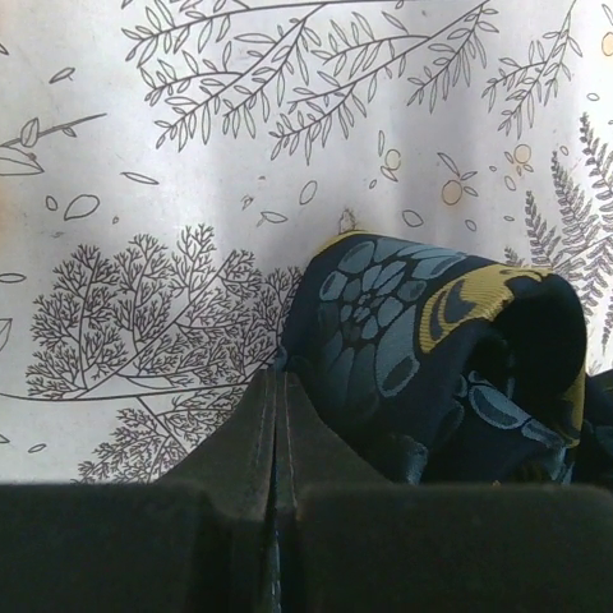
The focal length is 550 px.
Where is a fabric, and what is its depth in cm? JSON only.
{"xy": [433, 339], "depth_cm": 10.5}
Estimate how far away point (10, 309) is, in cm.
12.2
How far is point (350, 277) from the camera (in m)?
0.14
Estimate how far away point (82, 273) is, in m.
0.13
